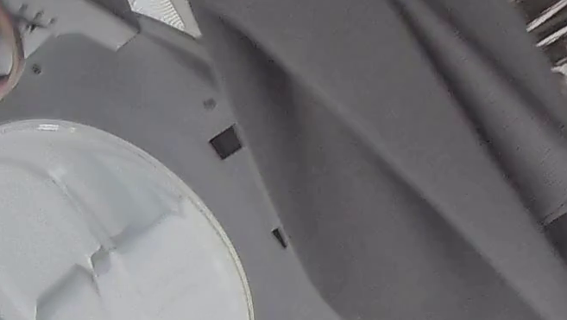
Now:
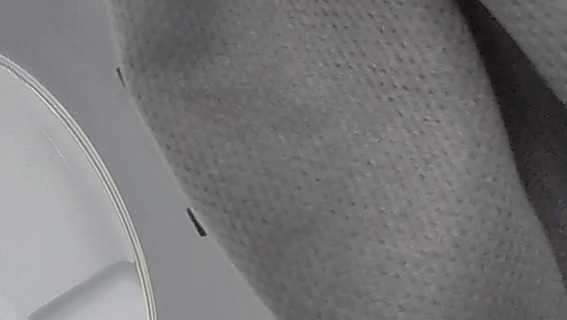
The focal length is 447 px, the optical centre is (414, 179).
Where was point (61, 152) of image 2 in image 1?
[161, 200]
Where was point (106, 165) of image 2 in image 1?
[200, 206]
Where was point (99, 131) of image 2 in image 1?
[192, 184]
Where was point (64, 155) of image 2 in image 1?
[164, 202]
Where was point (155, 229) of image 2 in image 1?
[242, 246]
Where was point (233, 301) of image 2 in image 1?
[302, 287]
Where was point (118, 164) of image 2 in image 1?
[210, 205]
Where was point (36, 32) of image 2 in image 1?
[127, 114]
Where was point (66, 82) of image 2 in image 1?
[159, 151]
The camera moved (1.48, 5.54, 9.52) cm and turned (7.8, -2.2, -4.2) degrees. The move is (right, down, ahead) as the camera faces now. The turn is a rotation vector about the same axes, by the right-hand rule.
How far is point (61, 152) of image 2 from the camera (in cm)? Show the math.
Same point in image 1: (161, 200)
Lens distortion: too large to triangulate
Depth by eye ~ 19.4 cm
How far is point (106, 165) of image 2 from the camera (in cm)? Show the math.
Same point in image 1: (200, 206)
Lens distortion: too large to triangulate
Depth by eye ~ 19.7 cm
